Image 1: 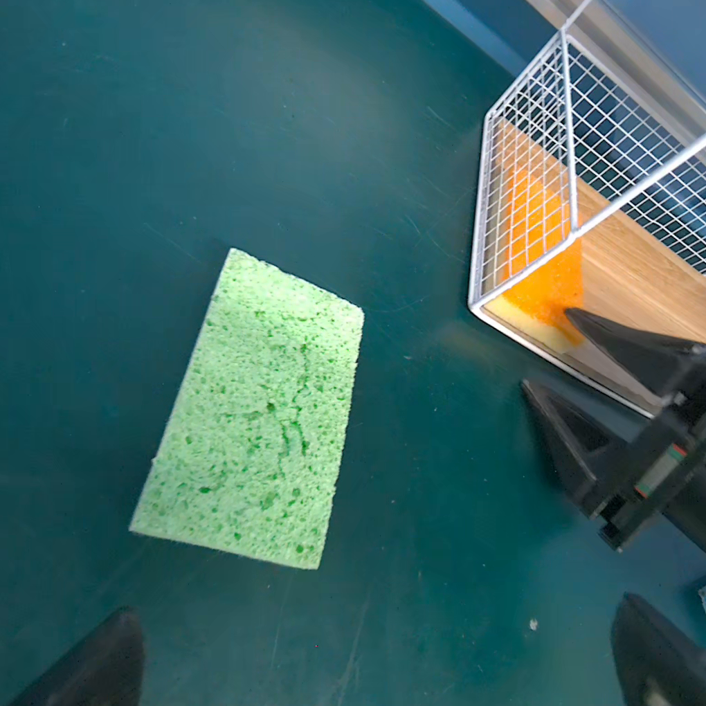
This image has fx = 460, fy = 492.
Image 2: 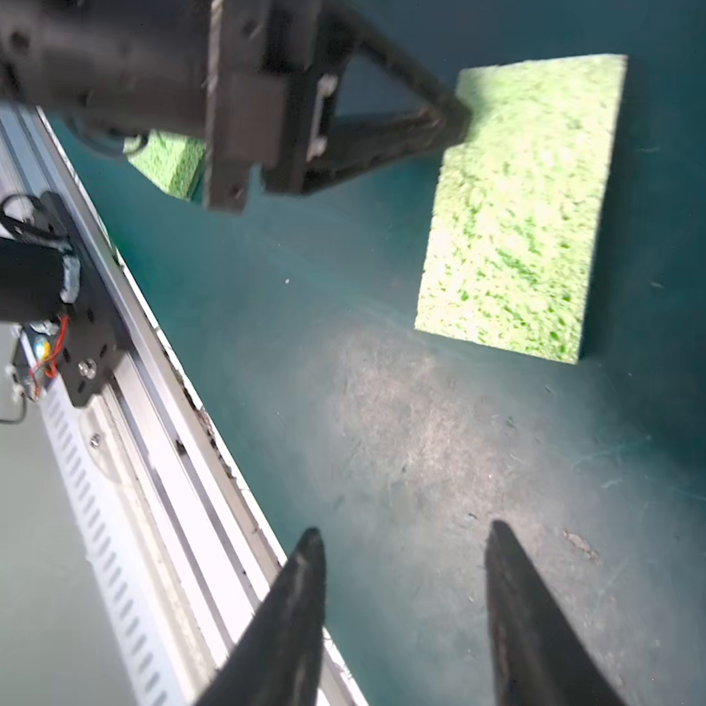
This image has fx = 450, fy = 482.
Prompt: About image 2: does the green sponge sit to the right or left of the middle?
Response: Right

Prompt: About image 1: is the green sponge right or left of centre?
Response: Left

